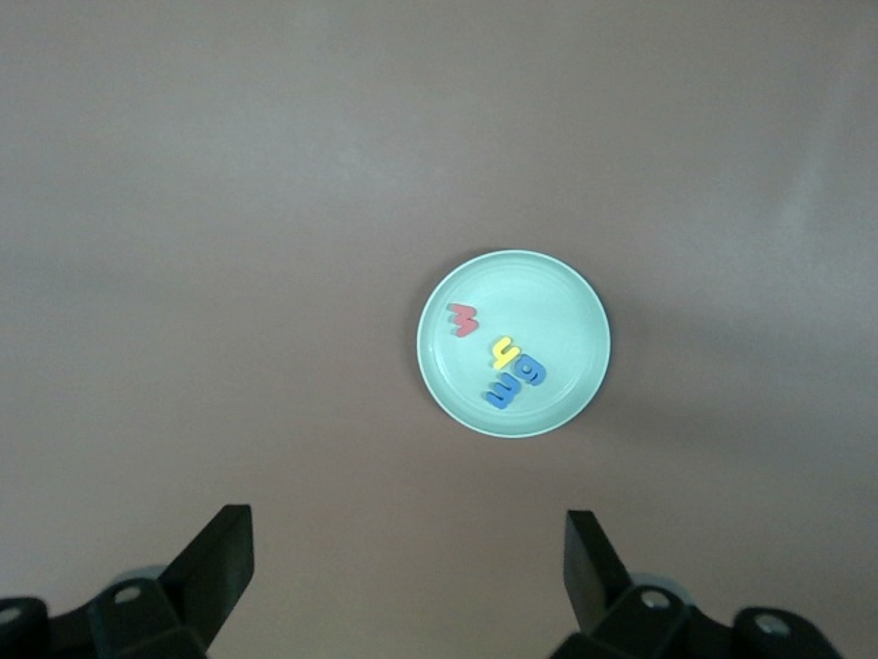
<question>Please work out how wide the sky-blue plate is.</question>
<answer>The width across the sky-blue plate works out to 199mm.</answer>
